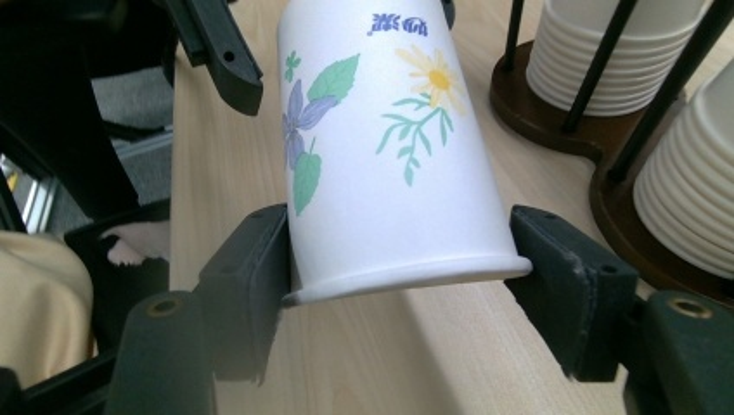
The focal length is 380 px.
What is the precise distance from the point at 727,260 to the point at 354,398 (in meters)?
0.152

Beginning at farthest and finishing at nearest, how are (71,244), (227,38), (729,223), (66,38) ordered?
(71,244), (66,38), (729,223), (227,38)

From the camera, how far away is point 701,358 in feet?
0.162

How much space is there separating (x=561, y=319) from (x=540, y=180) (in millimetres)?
148

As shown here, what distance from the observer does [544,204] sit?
0.193 meters

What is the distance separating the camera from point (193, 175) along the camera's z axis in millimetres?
234

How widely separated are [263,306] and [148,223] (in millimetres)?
322

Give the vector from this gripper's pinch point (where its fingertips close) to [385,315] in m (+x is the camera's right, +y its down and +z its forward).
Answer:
(0.000, 0.042, 0.056)

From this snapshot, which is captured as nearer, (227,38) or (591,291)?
(591,291)

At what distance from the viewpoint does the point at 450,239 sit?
60 mm

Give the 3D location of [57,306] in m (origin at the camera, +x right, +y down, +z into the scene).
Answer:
(-0.181, 0.059, 0.219)

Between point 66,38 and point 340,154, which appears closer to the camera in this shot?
point 340,154

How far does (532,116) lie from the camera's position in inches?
8.52

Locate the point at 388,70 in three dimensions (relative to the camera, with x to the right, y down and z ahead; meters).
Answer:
(0.004, -0.026, 0.072)

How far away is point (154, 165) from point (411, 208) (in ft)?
4.319

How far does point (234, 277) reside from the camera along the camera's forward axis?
0.193 feet

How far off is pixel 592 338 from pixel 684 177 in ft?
0.388

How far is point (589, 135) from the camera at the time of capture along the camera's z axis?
0.664 ft

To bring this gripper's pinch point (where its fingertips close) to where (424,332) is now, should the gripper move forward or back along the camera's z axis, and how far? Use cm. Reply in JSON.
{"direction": "forward", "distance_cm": 4.9}

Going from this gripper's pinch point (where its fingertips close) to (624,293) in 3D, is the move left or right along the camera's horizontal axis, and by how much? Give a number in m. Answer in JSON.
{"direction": "right", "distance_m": 0.034}

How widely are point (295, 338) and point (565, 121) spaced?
0.179m

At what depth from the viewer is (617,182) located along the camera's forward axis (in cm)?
18.2

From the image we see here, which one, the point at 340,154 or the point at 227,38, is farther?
the point at 227,38

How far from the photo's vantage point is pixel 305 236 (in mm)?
67

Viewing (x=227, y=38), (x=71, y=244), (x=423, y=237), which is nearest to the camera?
(x=423, y=237)

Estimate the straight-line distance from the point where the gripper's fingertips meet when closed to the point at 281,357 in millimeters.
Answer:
90

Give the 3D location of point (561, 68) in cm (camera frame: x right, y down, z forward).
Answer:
(10.6, -7.5, 20.2)
